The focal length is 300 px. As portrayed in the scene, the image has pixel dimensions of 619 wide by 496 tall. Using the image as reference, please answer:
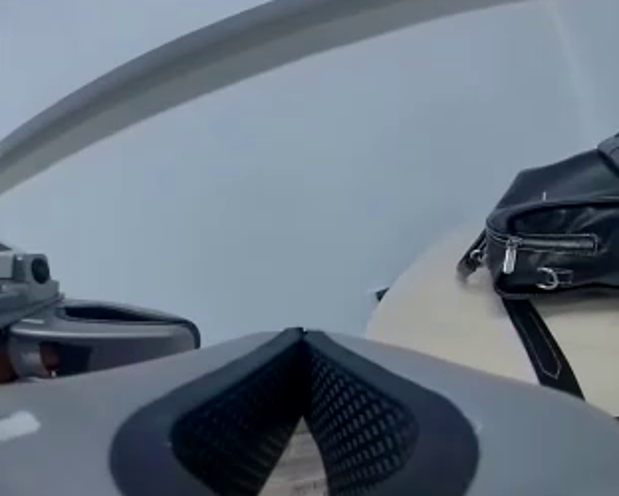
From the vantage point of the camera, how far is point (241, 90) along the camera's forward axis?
2.964 feet

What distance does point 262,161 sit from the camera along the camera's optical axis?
978mm

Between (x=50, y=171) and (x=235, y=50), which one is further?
(x=50, y=171)

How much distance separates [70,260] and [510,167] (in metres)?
1.832

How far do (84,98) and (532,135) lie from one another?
168.8 cm

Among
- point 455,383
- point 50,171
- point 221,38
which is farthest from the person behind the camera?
point 50,171

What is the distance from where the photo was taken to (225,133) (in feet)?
3.116

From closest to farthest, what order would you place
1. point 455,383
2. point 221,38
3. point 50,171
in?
point 455,383, point 221,38, point 50,171

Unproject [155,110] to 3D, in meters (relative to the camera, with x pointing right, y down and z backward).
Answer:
(-0.558, -0.477, -0.921)

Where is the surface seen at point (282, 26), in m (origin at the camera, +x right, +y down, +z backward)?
(-0.092, -0.742, -0.833)

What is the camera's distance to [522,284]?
0.899 ft

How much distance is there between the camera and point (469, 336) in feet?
1.044

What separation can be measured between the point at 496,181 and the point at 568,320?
0.894m

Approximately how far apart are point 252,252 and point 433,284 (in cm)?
74.4

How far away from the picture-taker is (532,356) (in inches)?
9.74

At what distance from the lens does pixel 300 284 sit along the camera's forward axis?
1.112 meters

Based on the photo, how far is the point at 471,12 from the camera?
0.791 m

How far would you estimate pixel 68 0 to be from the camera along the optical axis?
2.183 ft

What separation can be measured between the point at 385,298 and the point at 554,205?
27.7 centimetres

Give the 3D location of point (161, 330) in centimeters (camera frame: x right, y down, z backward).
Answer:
(-8.3, 4.9, -16.1)

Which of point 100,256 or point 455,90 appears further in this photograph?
point 100,256

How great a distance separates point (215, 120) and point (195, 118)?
74 millimetres
